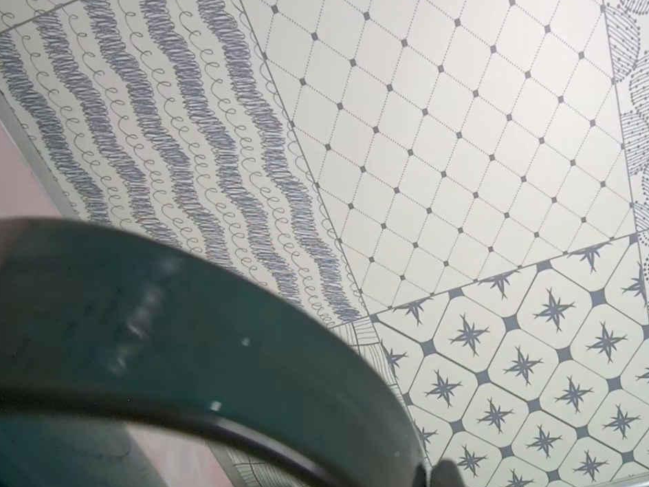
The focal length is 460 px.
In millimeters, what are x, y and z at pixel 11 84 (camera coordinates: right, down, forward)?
(-317, -157, 542)

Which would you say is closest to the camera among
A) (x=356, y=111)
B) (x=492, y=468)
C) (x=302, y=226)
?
(x=356, y=111)

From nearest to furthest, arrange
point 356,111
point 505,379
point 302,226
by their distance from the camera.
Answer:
point 356,111, point 302,226, point 505,379

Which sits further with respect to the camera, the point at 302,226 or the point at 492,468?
the point at 492,468

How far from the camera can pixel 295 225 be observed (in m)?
0.556

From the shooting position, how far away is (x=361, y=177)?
51.8cm

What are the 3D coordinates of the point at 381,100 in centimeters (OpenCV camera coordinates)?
(6.4, -14.1, 47.9)

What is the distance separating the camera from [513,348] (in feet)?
1.903

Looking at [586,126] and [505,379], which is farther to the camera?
[505,379]

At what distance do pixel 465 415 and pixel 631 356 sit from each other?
0.776 feet

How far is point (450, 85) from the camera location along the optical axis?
460mm

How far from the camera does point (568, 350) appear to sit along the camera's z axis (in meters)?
0.568

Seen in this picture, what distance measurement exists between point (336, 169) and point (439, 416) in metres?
0.364

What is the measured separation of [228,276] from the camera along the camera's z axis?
0.254 ft

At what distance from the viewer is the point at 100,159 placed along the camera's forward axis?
56.2 centimetres

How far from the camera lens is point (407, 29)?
44.7 cm

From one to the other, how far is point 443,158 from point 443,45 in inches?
4.33

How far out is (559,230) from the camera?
0.503 meters

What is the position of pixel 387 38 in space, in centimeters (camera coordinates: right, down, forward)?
(6.6, -19.3, 45.3)

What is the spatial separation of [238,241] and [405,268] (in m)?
0.201

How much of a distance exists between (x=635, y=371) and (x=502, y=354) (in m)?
0.185

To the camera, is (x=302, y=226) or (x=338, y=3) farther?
(x=302, y=226)

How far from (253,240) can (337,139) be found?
0.155 metres
